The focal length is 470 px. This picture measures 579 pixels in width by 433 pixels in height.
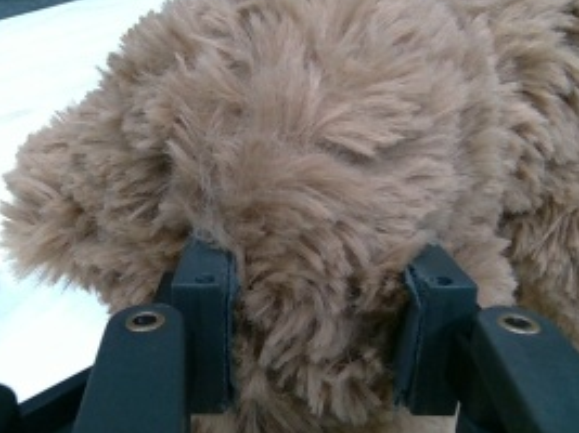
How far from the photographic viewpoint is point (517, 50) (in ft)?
0.363

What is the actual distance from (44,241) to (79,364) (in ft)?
0.379

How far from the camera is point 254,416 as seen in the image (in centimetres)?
8.9

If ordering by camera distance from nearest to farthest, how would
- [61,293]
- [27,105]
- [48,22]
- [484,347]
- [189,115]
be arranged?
[484,347], [189,115], [61,293], [27,105], [48,22]

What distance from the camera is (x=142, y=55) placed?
10.4cm

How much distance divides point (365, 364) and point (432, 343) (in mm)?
15

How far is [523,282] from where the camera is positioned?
0.431 feet

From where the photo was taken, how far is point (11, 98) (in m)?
0.309

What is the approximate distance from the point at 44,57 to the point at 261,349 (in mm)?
339

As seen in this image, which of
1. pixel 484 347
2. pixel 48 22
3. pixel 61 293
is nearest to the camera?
pixel 484 347

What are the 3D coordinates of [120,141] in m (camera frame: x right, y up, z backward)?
(-0.040, 0.018, -0.109)

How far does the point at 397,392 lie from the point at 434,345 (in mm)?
13

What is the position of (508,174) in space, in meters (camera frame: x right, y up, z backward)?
(0.048, 0.009, -0.106)

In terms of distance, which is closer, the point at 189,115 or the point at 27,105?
the point at 189,115

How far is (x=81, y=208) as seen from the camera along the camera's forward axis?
120mm

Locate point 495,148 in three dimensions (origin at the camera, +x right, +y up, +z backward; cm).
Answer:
(4.2, 1.4, -9.8)

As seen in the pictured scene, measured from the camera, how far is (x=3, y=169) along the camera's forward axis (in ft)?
0.891

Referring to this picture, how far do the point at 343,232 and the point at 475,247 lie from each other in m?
0.035

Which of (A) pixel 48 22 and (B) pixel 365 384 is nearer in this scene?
(B) pixel 365 384

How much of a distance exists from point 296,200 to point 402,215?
2.0 cm

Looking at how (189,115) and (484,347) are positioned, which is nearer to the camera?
(484,347)

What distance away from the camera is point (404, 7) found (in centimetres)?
9.5

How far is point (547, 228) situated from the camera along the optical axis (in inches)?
4.74
